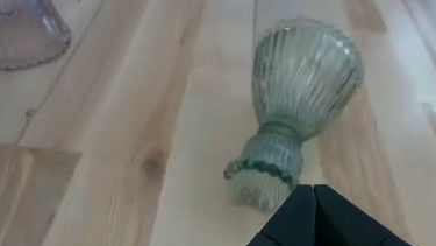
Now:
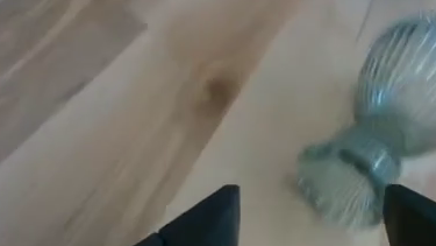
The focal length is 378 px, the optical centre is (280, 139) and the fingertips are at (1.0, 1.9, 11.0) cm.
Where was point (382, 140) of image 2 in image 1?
[278, 141]
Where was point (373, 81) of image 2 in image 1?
[254, 94]
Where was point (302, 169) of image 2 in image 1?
[232, 184]
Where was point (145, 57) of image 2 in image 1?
[89, 175]
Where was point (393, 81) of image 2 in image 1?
[270, 90]
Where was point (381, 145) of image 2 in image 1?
[278, 145]
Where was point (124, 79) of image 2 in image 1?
[80, 197]
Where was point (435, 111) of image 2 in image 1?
[310, 99]
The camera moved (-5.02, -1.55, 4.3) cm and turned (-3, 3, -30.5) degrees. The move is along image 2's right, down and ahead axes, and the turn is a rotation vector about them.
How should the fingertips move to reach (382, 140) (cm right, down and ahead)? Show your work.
Match in image 1: (278, 141)
Lens distortion: small
Corrected for the turn = (278, 141) rotated by (3, -3, 30.5) degrees = (264, 116)
Shift in x = 264 - 382 = -118 px
Pixels from centre = 264 - 280 = -16 px
Depth = (focal length * move right - pixels from centre * move ahead) / shift = (378 * (-5.02) - (-16) * 4.3) / (-118) = (-1897.56 - (-68.8)) / (-118) = -1828.76 / (-118) = 15.5 cm
Right of the camera = (x - centre x) * depth / focal length = (382 - 280) * 15.5 / 378 = 4.2 cm
Down from the camera = (y - centre y) * depth / focal length = (140 - 139) * 15.5 / 378 = 0.0 cm
Offset = (right, down, depth) - fingertips = (4.2, 0.0, 15.5) - (1.0, 1.9, 11.0) = (3.2, -1.9, 4.5) cm
Between the fingers? no
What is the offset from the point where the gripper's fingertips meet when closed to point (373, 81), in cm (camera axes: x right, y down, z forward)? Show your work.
Match in image 1: (254, 94)
Lens distortion: small
Corrected for the turn = (254, 94) rotated by (3, -3, 30.5) degrees = (267, 62)
Shift in x = 267 - 373 = -106 px
Pixels from centre = 267 - 280 = -13 px
Depth = (focal length * move right - pixels from centre * move ahead) / shift = (378 * (-5.02) - (-13) * 4.3) / (-106) = (-1897.56 - (-55.9)) / (-106) = -1841.66 / (-106) = 17.4 cm
Right of the camera = (x - centre x) * depth / focal length = (373 - 280) * 17.4 / 378 = 4.3 cm
Down from the camera = (y - centre y) * depth / focal length = (81 - 139) * 17.4 / 378 = -2.7 cm
Offset = (right, down, depth) - fingertips = (4.3, -2.7, 17.4) - (1.0, 1.9, 11.0) = (3.3, -4.6, 6.4) cm
Between the fingers? no
